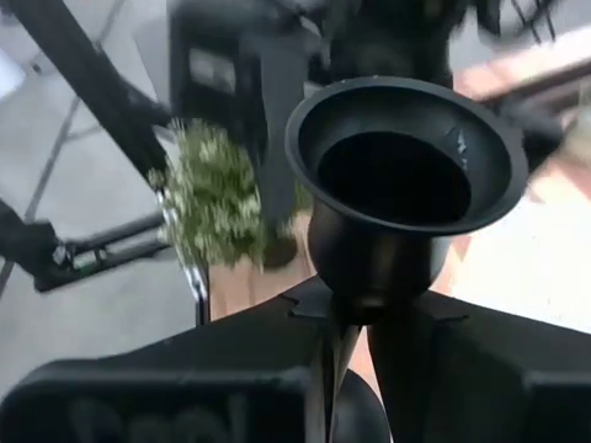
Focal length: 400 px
depth gap point 8,51 vs point 60,108 ... 0.73 m
point 15,219 depth (from camera) ... 0.56 m
foreground pick, point 507,149 vs point 166,294 ... point 507,149
distance from point 15,219 to point 60,108 ... 3.44 m
farther from camera (point 337,139 vs point 26,100) ... point 26,100
